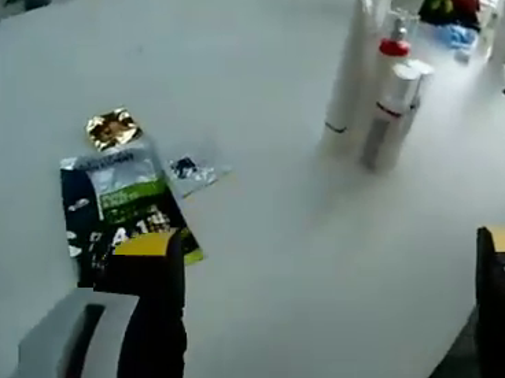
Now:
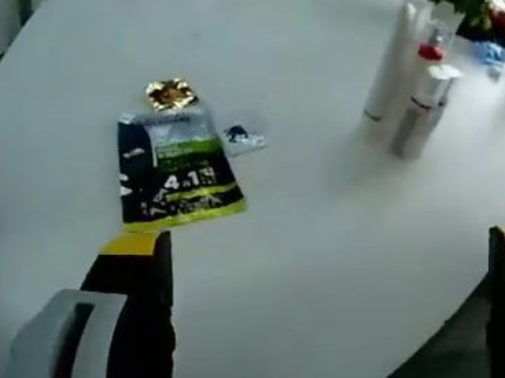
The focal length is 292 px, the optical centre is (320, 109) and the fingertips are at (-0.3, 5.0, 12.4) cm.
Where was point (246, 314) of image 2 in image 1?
[221, 376]
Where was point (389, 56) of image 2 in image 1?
[348, 57]
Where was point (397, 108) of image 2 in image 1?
[362, 116]
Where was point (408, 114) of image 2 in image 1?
[375, 124]
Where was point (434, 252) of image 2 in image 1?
[421, 277]
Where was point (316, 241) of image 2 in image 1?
[286, 286]
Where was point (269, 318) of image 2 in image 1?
[247, 377]
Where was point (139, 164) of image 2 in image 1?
[85, 217]
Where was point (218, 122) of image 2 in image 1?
[164, 156]
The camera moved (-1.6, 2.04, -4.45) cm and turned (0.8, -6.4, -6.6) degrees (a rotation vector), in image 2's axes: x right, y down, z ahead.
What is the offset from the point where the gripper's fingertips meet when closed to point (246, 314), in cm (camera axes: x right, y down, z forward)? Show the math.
In image 1: (221, 376)
Lens distortion: too large to triangulate
Depth by eye ≈ 17.0 cm
Right of the camera ≈ -5.5 cm
Down from the camera ≈ 15.1 cm
From the fingertips = (right, down, depth) - fingertips = (-5.5, 15.1, 17.0) - (-0.3, 5.0, 12.4) = (-5.2, 10.1, 4.6) cm
Between the fingers? no
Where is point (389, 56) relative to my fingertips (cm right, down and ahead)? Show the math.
In image 1: (348, 57)
Lens distortion: too large to triangulate
Depth by eye ≈ 31.8 cm
Right of the camera ≈ 7.7 cm
Down from the camera ≈ -5.9 cm
From the fingertips = (right, down, depth) - fingertips = (7.7, -5.9, 31.8) - (-0.3, 5.0, 12.4) = (8.0, -10.9, 19.4) cm
Between the fingers? no
